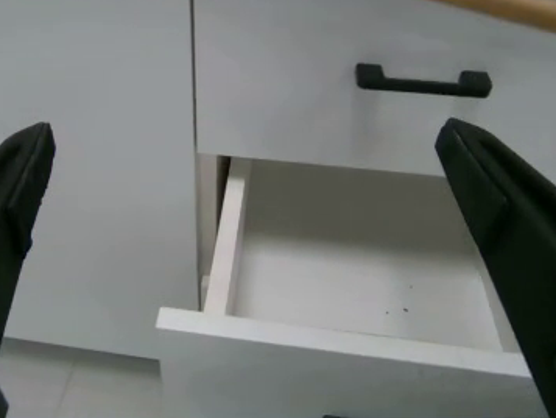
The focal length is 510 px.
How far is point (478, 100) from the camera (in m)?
0.424
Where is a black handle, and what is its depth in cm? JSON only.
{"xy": [421, 81], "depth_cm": 39.7}
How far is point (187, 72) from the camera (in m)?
0.440
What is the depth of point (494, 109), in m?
0.427
